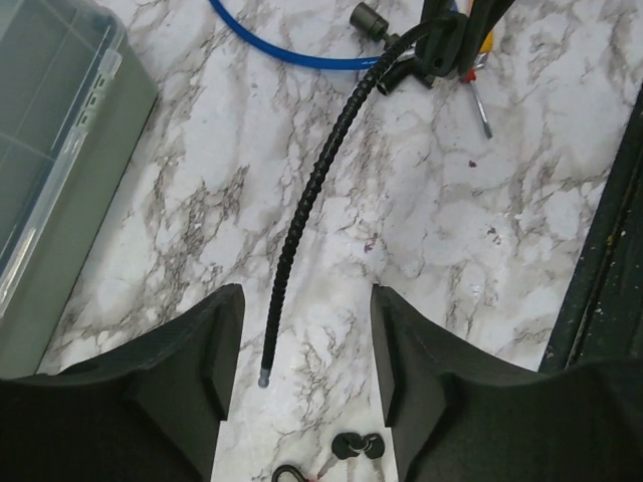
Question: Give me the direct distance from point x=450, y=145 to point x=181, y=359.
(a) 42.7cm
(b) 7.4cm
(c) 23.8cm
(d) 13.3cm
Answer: a

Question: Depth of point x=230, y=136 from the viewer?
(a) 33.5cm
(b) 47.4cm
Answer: b

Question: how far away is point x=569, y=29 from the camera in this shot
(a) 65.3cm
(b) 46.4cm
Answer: b

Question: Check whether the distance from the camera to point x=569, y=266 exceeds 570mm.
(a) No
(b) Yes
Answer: a

